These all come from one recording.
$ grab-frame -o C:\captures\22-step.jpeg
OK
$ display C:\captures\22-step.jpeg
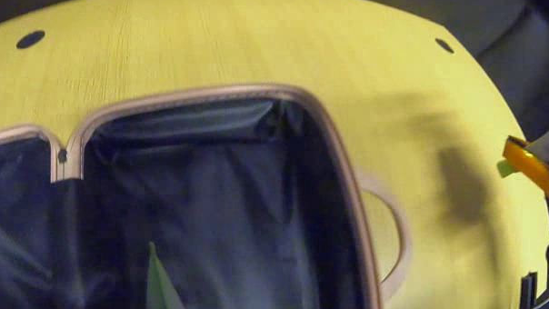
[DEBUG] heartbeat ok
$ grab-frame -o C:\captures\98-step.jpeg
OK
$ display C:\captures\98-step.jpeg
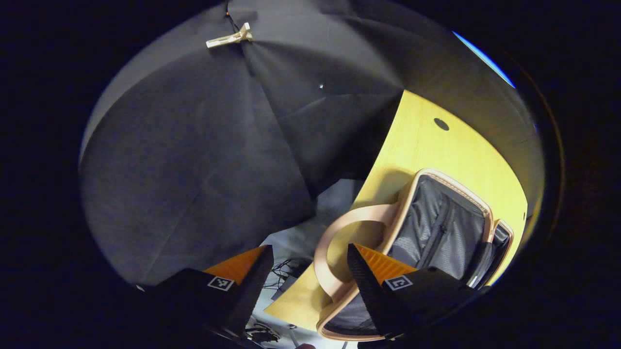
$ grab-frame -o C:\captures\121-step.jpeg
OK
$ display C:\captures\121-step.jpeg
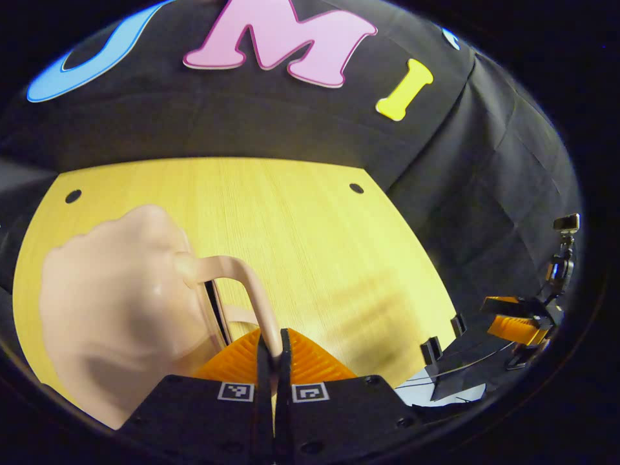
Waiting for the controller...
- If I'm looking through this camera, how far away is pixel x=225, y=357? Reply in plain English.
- That's 8.7 cm.
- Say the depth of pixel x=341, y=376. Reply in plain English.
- Roughly 7.8 cm from the viewpoint.
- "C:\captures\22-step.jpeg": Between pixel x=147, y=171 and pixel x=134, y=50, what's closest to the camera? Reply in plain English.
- Pixel x=147, y=171 sits closer.
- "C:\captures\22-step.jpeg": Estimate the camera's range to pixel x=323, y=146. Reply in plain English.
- About 24.9 cm from the camera.
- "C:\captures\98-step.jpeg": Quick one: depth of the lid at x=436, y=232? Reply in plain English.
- About 16.3 cm.
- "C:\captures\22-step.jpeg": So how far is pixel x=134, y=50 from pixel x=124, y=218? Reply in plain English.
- Around 26.9 cm, point to point.
